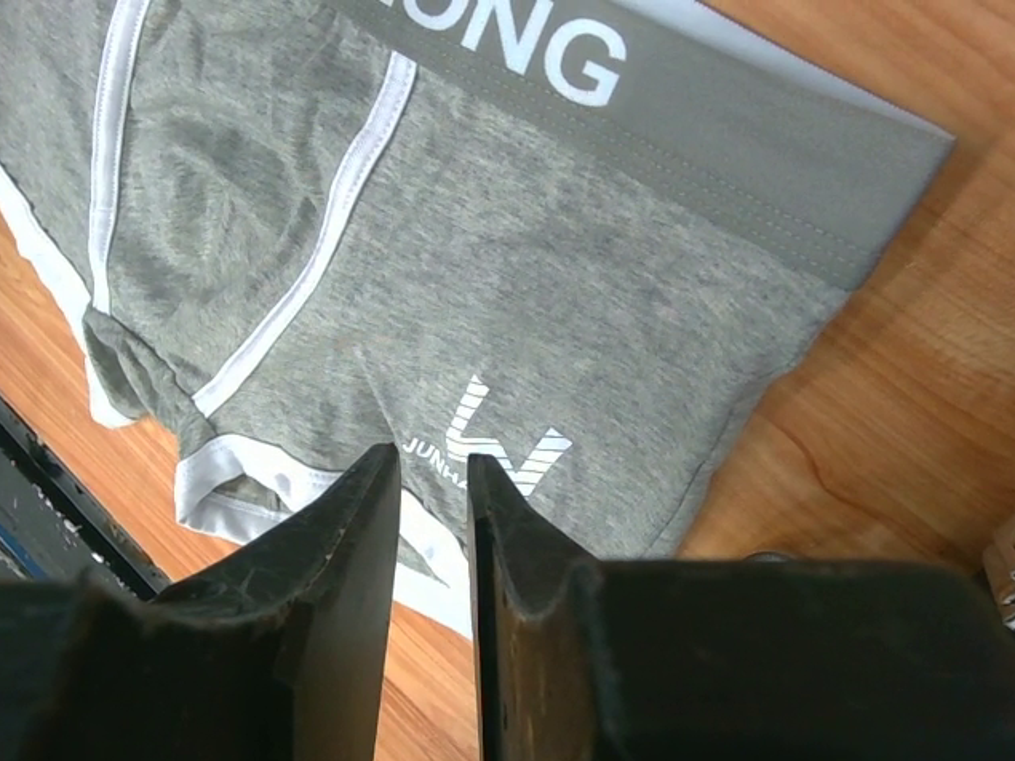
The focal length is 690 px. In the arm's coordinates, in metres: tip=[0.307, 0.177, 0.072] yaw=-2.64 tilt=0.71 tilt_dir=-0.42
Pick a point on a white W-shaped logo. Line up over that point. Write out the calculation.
White W-shaped logo: pixel (552, 446)
Where the gripper would land: (531, 385)
Gap right in the image ~ 0.007 m
Gap up in the image ~ -0.019 m
Image right, in the arm's axes = (cos(yaw), sin(yaw)) = (cos(-2.64), sin(-2.64)) = (-0.877, -0.481)
Image up, in the arm's axes = (-sin(yaw), cos(yaw)) = (0.481, -0.877)
Move = gap right * image right + gap up * image up = 0.007 * (-0.877, -0.481) + (-0.019) * (0.481, -0.877) = (-0.015, 0.013) m
Target = tip + move = (0.307, 0.177) + (-0.015, 0.013) = (0.292, 0.190) m
Distance to move = sqrt((-0.015)**2 + 0.013**2) = 0.01985 m
Already lined up (within 0.02 m)? 0.01985 < 0.02, so yes
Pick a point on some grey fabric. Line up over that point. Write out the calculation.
Grey fabric: pixel (547, 283)
Where the gripper would land: (531, 385)
Gap right in the image ~ 0.006 m
Gap up in the image ~ 0.030 m
Image right, in the arm's axes = (cos(yaw), sin(yaw)) = (cos(-2.64), sin(-2.64)) = (-0.877, -0.481)
Image up, in the arm's axes = (-sin(yaw), cos(yaw)) = (0.481, -0.877)
Move = gap right * image right + gap up * image up = 0.006 * (-0.877, -0.481) + 0.030 * (0.481, -0.877) = (0.009, -0.029) m
Target = tip + move = (0.307, 0.177) + (0.009, -0.029) = (0.316, 0.148) m
Distance to move = sqrt(0.009**2 + (-0.029)**2) = 0.030 m
Already lined up (within 0.02 m)? 0.030 >= 0.02, so no
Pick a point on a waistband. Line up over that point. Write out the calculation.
Waistband: pixel (801, 168)
Where the gripper would land: (531, 385)
Gap right in the image ~ 0.063 m
Gap up in the image ~ 0.060 m
Image right, in the arm's axes = (cos(yaw), sin(yaw)) = (cos(-2.64), sin(-2.64)) = (-0.877, -0.481)
Image up, in the arm's axes = (-sin(yaw), cos(yaw)) = (0.481, -0.877)
Move = gap right * image right + gap up * image up = 0.063 * (-0.877, -0.481) + 0.060 * (0.481, -0.877) = (-0.026, -0.083) m
Target = tip + move = (0.307, 0.177) + (-0.026, -0.083) = (0.281, 0.094) m
Distance to move = sqrt((-0.026)**2 + (-0.083)**2) = 0.087 m
Already lined up (within 0.02 m)? 0.087 >= 0.02, so no
